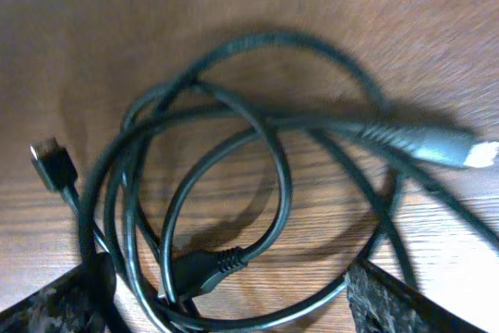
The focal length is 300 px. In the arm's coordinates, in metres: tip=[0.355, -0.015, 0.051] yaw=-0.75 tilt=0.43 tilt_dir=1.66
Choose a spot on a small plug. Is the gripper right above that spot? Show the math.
Small plug: at (53, 162)
Going straight down, the gripper lands at: (265, 229)
Gap right in the picture ≈ -0.104 m
Gap up in the picture ≈ 0.027 m
Picture right, in the arm's axes = (cos(yaw), sin(yaw)) = (cos(-0.75), sin(-0.75)) = (0.732, -0.682)
Picture up, in the arm's axes = (-sin(yaw), cos(yaw)) = (0.682, 0.732)
Move = gap right · picture right + gap up · picture up = -0.104 · (0.732, -0.682) + 0.027 · (0.682, 0.732) = (-0.058, 0.091) m
New position = tip + move = (0.355, -0.015) + (-0.058, 0.091) = (0.297, 0.076) m
Distance to move = √((-0.058)² + 0.091²) = 0.108 m
Lined up (within 0.02 m)? 0.108 ≥ 0.02, so no
